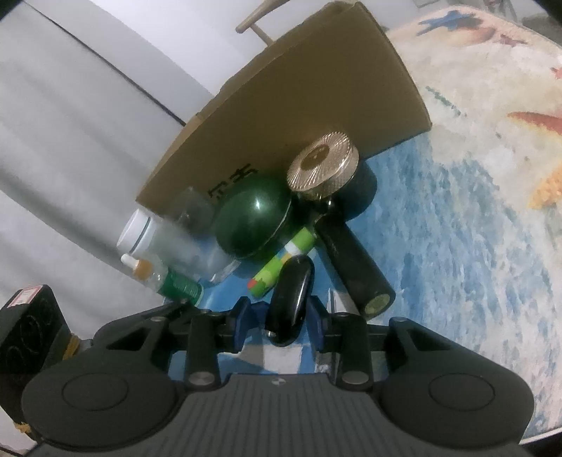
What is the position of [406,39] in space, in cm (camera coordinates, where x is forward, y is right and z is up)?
(29.0, 20.1, 32.0)

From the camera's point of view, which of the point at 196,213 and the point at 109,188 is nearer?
the point at 196,213

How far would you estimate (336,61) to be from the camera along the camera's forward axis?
0.477 feet

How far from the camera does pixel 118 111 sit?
107.1cm

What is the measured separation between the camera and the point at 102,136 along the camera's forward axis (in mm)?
1012

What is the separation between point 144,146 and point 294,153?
1268 mm

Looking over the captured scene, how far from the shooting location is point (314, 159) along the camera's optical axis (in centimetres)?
18.2

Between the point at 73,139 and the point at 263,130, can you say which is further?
the point at 73,139

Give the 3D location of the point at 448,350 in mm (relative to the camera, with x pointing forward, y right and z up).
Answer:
(61, 49, -32)

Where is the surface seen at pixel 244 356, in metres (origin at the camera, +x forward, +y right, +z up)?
(0.189, -0.027, -0.089)

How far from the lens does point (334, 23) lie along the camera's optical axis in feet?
0.40

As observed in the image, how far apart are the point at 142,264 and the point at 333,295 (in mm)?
193

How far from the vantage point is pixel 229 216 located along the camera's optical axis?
0.21 meters

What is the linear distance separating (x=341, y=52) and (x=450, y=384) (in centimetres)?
18.5

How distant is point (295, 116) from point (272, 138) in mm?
29

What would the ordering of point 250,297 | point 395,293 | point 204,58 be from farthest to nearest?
1. point 204,58
2. point 250,297
3. point 395,293

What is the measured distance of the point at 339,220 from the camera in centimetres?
17.4

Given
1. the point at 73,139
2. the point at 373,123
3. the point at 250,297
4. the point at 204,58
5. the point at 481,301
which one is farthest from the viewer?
the point at 204,58

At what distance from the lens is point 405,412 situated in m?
0.04

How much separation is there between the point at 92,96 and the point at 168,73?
1.399ft

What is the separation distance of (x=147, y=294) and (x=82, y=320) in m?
0.33

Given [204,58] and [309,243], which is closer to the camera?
[309,243]

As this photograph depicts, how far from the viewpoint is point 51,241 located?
2.466ft
